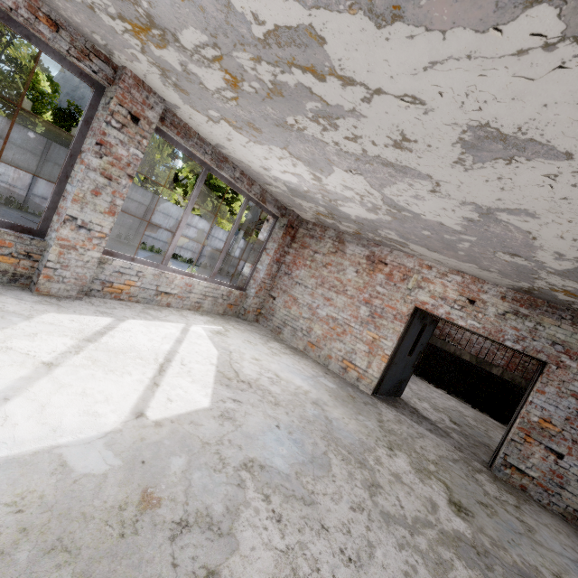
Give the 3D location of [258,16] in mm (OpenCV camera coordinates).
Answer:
(-205, -1842, 1955)

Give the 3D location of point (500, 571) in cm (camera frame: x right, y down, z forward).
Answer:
(202, 269, 276)

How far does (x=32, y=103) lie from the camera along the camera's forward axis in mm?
14508

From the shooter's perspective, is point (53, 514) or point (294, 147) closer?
point (53, 514)

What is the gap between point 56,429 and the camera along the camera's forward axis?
2074 millimetres

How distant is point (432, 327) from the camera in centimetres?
714

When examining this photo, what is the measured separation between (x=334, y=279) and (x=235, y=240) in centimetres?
1932

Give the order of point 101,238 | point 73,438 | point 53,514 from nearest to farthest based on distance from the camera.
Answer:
point 53,514 → point 73,438 → point 101,238

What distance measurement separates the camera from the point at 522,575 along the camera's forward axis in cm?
284

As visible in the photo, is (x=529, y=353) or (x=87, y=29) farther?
(x=529, y=353)

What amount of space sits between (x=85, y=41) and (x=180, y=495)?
489 cm

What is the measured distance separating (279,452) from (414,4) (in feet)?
11.6

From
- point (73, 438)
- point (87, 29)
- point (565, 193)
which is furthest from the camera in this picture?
point (87, 29)

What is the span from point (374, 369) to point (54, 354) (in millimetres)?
5676

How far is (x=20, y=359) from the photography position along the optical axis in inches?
102

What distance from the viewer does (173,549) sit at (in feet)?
5.48

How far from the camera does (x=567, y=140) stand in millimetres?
1797

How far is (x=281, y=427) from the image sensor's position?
3455 millimetres

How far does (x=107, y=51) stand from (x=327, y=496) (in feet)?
18.0

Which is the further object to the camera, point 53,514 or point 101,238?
point 101,238

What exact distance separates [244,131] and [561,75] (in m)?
3.39

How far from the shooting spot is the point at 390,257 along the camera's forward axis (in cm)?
671

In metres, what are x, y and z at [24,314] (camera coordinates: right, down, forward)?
(-3.02, 0.29, 3.30)
